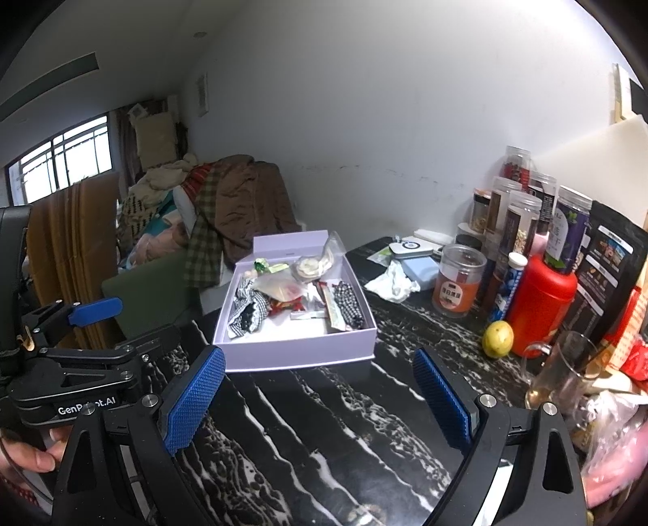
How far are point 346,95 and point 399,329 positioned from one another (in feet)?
2.296

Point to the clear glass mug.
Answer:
[563, 372]

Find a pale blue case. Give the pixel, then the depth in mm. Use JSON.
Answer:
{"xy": [421, 269], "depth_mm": 489}

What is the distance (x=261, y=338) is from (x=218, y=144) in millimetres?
1734

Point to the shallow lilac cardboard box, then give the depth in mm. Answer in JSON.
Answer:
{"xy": [300, 351], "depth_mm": 318}

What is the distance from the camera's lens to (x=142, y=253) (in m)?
1.046

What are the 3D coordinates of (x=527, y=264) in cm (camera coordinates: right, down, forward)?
(31.0, -1.8, 27.7)

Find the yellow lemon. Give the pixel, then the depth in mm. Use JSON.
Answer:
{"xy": [497, 338], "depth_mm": 289}

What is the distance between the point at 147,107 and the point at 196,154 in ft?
4.135

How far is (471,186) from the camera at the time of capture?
48.0 centimetres

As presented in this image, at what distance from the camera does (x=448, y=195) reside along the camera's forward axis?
1.765 feet

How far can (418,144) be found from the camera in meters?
0.541

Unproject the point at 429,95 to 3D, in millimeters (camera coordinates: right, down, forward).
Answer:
(268, -444, 448)

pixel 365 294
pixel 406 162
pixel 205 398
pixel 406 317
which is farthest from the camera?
pixel 406 162

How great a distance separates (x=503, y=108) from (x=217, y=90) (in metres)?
1.760

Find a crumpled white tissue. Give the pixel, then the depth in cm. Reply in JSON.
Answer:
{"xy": [391, 281], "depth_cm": 50.0}

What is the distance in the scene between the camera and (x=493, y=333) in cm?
29.8

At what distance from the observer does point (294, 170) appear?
984mm

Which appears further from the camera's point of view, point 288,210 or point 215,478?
point 288,210

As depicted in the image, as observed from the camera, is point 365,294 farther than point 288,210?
No

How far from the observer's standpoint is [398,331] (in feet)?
1.270

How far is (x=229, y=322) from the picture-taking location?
1.202 ft
